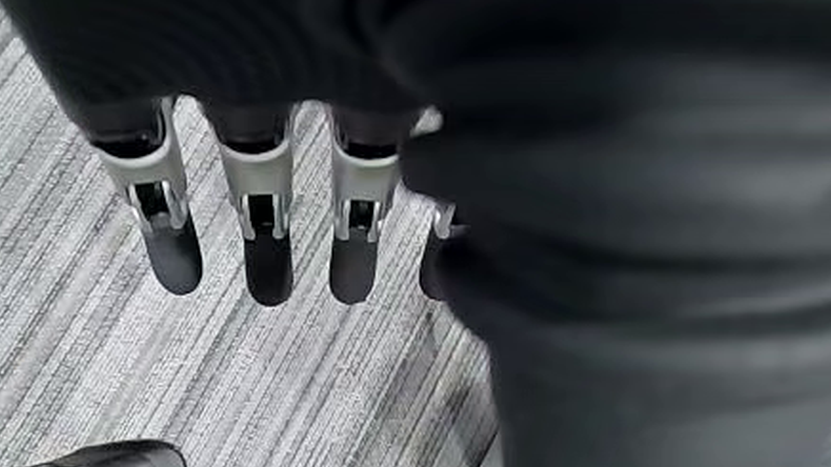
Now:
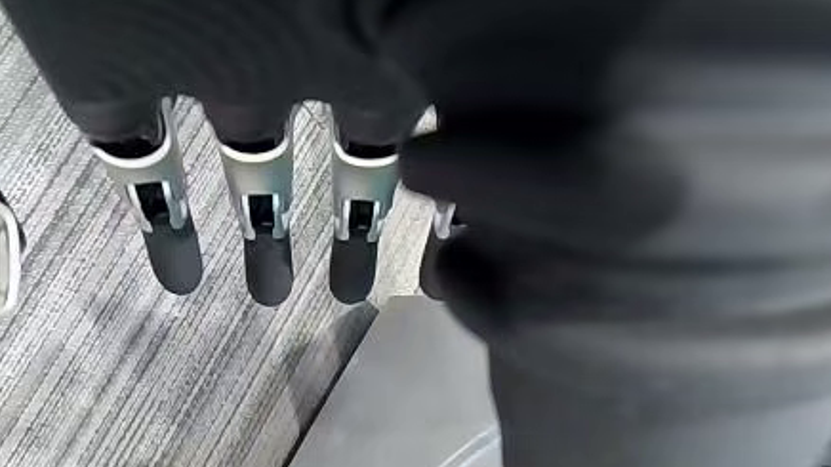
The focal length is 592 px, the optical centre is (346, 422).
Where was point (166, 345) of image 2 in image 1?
[335, 394]
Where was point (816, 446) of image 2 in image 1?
on the gripper
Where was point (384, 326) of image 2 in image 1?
hidden
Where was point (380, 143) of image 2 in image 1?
on the gripper
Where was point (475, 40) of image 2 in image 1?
on the gripper
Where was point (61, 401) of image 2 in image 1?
[250, 444]
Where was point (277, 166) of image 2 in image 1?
on the gripper
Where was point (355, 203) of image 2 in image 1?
on the gripper
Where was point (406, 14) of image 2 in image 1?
on the gripper
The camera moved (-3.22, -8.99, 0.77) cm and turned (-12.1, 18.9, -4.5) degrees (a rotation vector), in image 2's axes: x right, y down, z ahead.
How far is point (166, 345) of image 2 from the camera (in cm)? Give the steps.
Match in image 1: (335, 394)
Lens distortion: small
With the camera's turn undone = (335, 394) rotated by (12.1, -18.9, 4.5) degrees = (134, 249)
Shift in y = 249 - 345 = -96 px
Pixels from centre = 249 - 422 = -173 px
Depth = (focal length * move down - pixels from centre * move ahead) / shift = (592 * (-8.99) - (-173) * 0.77) / (-96) = (-5322.08 - (-133.21)) / (-96) = -5188.87 / (-96) = 54.1 cm
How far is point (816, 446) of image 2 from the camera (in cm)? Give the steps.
Match in image 1: it moves with the camera, so can't triangulate
Depth: about 6.1 cm
